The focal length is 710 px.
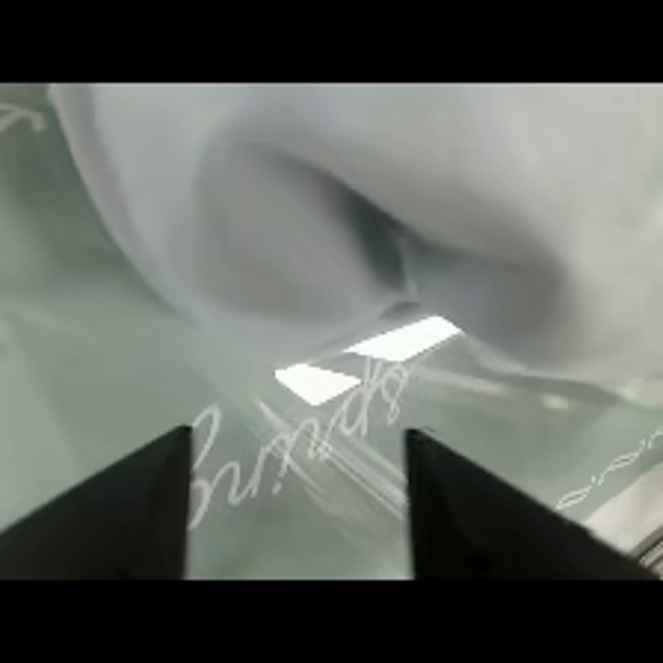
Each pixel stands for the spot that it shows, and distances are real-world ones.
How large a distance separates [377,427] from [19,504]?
0.392 ft

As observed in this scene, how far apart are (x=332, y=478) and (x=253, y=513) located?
1.24 inches

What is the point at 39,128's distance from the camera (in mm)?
168

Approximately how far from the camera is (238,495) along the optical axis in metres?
0.23

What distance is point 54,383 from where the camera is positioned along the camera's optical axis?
185 millimetres

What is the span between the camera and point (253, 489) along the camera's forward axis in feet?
0.76

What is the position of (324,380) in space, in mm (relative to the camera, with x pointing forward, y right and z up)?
(232, 5, -12)

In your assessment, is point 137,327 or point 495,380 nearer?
point 137,327

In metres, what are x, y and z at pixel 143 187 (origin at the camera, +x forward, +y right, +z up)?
(0.184, -0.043, 0.040)

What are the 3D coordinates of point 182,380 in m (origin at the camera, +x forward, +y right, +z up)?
(0.205, -0.036, -0.011)

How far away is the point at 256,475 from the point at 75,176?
0.355ft

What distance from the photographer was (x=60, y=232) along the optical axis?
0.18 m

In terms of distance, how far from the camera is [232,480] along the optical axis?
8.87 inches

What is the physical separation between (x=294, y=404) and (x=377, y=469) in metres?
0.05

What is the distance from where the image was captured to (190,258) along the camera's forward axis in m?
0.20

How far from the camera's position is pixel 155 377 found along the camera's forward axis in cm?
20.0

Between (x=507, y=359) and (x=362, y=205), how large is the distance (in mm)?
97

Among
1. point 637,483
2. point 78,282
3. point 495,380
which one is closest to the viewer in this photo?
point 78,282

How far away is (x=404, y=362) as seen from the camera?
0.816 ft

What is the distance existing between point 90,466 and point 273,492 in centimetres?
6.4

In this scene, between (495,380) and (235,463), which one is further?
(495,380)

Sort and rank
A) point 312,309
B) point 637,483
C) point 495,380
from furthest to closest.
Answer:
point 637,483
point 495,380
point 312,309
